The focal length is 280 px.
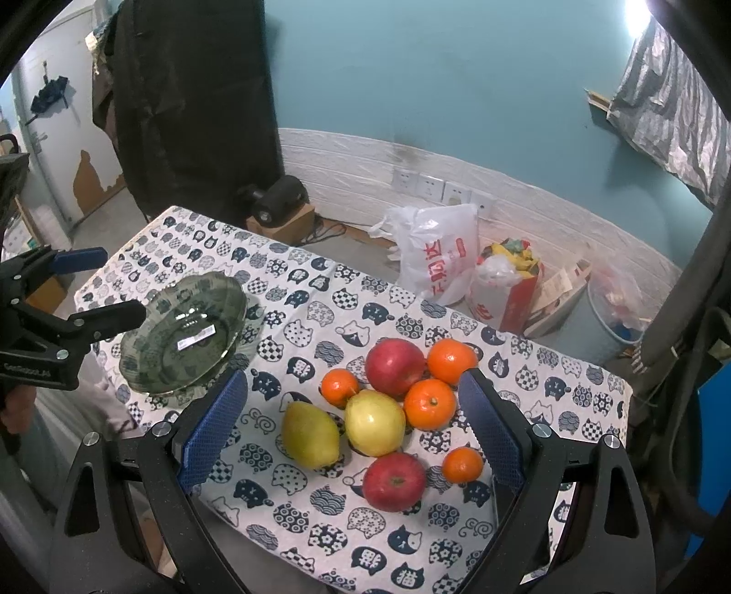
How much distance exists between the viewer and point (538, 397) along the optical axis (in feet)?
1.062

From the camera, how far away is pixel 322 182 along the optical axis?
1.037m

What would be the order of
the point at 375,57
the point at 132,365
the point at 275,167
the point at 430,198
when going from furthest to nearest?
the point at 275,167 → the point at 430,198 → the point at 375,57 → the point at 132,365

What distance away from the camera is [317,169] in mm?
1002

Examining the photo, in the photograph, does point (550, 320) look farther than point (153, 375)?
Yes

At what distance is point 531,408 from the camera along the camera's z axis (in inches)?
12.62

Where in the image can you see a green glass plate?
[183, 334]

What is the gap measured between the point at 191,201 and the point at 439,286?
0.847 metres

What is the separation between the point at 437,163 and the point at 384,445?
2.503 feet

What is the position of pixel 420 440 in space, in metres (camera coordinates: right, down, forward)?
(0.085, 0.182, 0.316)

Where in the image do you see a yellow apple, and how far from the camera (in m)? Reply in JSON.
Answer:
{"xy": [375, 423], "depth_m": 0.277}

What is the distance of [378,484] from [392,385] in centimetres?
11.9

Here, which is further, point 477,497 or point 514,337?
point 514,337

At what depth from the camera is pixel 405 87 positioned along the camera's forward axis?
2.057 feet

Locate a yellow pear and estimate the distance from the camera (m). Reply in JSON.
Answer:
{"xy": [311, 437], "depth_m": 0.271}

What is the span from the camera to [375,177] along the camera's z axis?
2.956ft

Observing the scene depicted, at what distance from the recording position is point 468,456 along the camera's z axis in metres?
0.264

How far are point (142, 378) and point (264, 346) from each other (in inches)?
8.89

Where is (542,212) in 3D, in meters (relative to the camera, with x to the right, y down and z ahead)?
(0.544, -0.241, 0.652)

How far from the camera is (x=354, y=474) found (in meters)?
0.289
